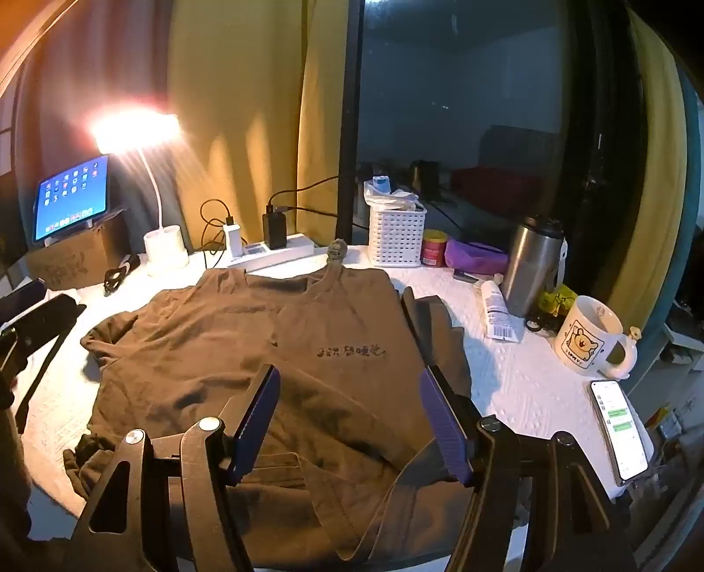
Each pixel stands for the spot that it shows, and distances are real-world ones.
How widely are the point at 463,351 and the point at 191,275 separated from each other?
1.616 feet

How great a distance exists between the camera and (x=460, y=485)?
0.512ft

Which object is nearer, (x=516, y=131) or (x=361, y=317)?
(x=361, y=317)

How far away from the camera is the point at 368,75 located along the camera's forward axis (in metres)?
0.442

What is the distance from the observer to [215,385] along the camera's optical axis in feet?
0.879

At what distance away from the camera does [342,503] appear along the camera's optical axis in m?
0.156

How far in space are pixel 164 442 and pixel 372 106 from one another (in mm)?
644

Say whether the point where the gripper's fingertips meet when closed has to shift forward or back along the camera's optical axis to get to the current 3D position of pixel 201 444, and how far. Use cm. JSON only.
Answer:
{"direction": "back", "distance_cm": 7.0}

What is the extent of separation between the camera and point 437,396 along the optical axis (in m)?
0.092

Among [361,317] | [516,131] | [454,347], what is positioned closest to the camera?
[454,347]

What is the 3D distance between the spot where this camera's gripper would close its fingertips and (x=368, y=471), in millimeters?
133

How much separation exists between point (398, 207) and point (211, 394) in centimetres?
40.2

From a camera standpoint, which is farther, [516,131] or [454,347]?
[516,131]

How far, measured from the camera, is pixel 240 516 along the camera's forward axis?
146 millimetres

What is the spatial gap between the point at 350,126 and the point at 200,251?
0.427 metres

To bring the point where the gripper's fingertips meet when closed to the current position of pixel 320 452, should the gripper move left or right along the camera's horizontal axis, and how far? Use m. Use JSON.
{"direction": "left", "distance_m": 0.028}

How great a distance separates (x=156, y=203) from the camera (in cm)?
45.7

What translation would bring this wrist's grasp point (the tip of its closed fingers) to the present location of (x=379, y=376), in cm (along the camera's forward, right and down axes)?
(15.7, 3.1, 4.5)

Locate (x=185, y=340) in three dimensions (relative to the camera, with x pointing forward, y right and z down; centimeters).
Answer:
(31.7, -22.4, 5.3)

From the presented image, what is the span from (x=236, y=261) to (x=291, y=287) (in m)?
0.134

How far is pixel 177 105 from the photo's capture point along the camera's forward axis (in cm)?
33.1

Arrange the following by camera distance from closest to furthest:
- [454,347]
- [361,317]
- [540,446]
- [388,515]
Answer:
1. [540,446]
2. [388,515]
3. [454,347]
4. [361,317]

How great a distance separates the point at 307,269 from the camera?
0.504 m

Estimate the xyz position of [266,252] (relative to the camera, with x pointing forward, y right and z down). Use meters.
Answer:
(0.497, -0.159, -0.093)

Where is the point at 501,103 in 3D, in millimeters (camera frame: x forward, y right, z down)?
(487, 399, -522)

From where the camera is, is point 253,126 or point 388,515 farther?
point 253,126

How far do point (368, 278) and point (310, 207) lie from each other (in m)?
0.203
